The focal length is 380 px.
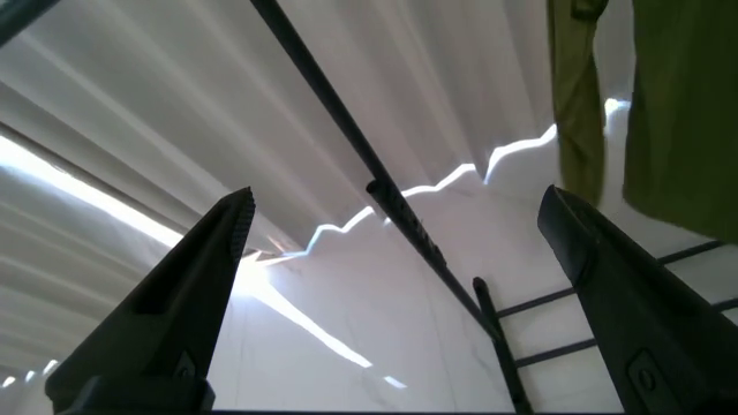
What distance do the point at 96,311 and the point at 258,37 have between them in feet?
5.034

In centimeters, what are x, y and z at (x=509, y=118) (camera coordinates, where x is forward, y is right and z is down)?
(129.1, 49.3, -31.4)

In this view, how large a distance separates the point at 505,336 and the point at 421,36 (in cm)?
85.6

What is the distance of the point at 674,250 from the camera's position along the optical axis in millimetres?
961

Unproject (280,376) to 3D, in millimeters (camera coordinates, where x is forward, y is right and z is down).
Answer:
(1314, -301, 591)

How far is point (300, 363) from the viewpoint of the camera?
1306 millimetres

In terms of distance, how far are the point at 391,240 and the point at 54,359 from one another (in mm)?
1941

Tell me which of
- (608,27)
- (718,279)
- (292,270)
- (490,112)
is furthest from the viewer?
(292,270)

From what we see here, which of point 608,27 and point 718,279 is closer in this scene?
point 718,279

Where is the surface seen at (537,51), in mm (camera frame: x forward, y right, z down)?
(1095, 505, -464)

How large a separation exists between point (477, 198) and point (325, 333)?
724 mm

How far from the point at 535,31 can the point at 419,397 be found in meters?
1.084

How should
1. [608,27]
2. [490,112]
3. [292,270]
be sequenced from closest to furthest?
1. [608,27]
2. [490,112]
3. [292,270]

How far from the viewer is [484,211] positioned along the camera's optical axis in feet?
4.260

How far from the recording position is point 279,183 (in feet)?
4.519

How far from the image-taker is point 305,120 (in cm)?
116.1

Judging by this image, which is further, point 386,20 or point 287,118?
point 287,118

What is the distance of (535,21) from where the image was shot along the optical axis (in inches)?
40.27

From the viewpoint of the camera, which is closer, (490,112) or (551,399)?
(551,399)

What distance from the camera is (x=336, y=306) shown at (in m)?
1.374

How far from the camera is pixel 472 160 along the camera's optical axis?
1.345m

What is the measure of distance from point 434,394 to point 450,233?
526 mm

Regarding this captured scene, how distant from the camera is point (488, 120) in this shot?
1.291 meters
